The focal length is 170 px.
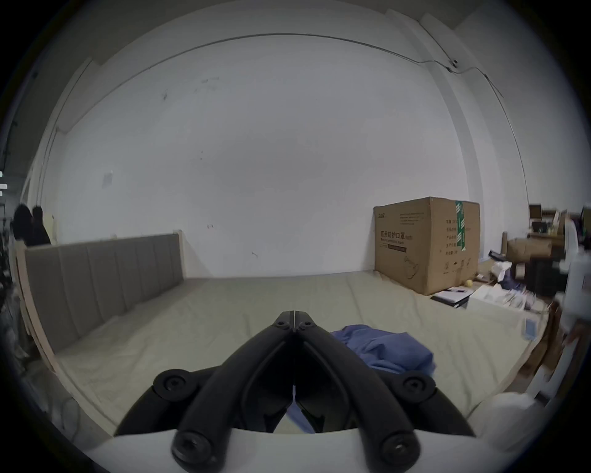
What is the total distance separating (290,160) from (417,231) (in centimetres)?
99.1

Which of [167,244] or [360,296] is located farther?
[167,244]

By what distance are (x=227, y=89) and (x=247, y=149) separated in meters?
0.744

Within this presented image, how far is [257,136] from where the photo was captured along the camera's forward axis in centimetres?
121.0

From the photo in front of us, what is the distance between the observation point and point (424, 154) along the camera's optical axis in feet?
4.312

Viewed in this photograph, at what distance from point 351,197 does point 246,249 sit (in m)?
0.883

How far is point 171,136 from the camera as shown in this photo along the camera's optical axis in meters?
1.144

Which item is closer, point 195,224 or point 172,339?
point 172,339

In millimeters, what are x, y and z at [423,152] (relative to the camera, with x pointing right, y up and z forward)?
(1282, 853, 1313)

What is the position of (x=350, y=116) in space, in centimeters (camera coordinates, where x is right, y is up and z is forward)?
(47.4, 105.6, 124.8)

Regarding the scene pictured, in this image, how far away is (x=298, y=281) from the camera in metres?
1.127

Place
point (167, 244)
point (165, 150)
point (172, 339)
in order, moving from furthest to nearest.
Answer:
point (165, 150), point (167, 244), point (172, 339)

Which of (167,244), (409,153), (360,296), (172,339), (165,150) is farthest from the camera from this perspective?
(409,153)

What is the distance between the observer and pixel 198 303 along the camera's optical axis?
0.758 meters

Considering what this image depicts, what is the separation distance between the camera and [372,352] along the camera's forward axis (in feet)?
1.034

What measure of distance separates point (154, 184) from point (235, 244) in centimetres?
95.6

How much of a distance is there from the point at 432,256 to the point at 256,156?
1.321 m

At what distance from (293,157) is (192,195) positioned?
84.7 centimetres

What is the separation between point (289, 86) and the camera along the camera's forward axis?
1.194 meters

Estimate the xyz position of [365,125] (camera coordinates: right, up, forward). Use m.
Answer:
(0.613, 0.982, 1.261)

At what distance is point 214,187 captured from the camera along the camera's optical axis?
1210 mm

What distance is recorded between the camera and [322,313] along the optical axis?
2.196 ft

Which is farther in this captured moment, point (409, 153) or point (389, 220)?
point (409, 153)
